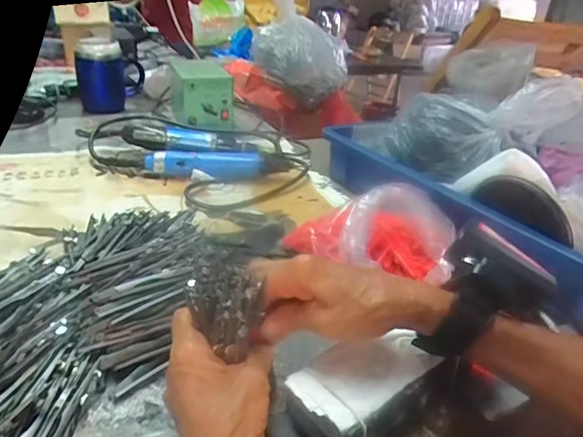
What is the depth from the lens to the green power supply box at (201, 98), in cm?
86.8
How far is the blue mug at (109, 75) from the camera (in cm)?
90.6
